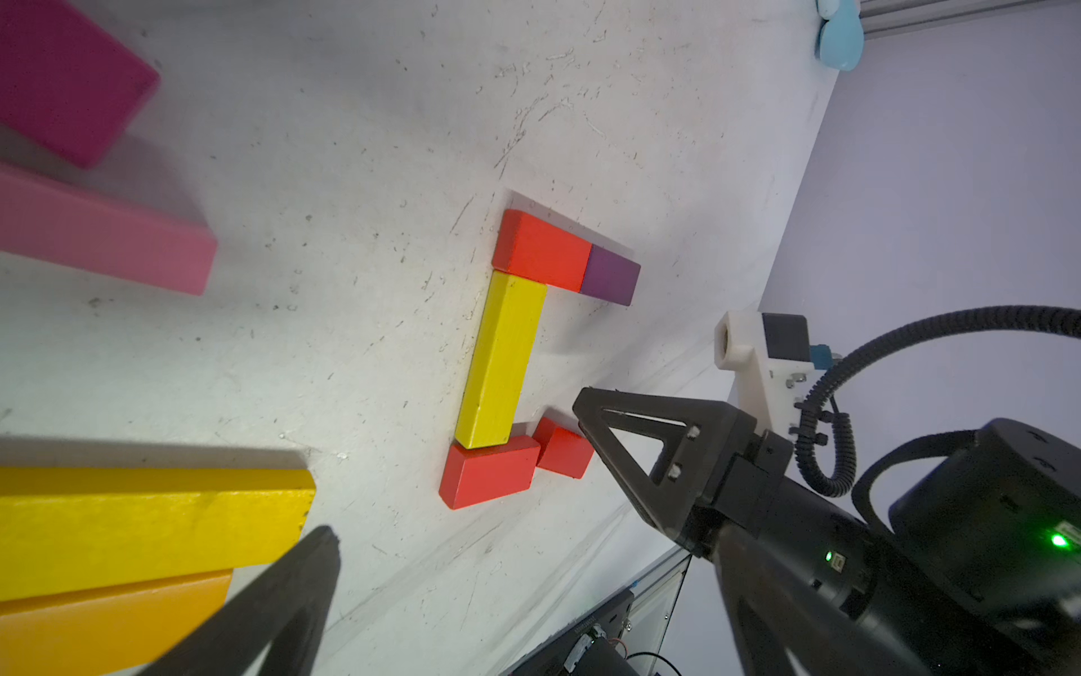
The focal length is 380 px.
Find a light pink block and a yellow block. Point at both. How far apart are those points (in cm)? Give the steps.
Light pink block: at (137, 238), depth ≈ 8.9 cm
Yellow block: at (516, 297), depth ≈ 19.6 cm
Gap across the image ≈ 8.5 cm
Depth gap = 19.6 − 8.9 = 10.7 cm
Distance = √(gap across the image² + depth gap²) = √(8.5² + 10.7²) = 13.7 cm
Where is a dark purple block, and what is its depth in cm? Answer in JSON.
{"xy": [610, 280], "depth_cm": 24.8}
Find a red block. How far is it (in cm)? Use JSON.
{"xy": [490, 472], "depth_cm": 21.8}
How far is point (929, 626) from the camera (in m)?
0.169
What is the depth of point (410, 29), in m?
0.143
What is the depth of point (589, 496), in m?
0.341
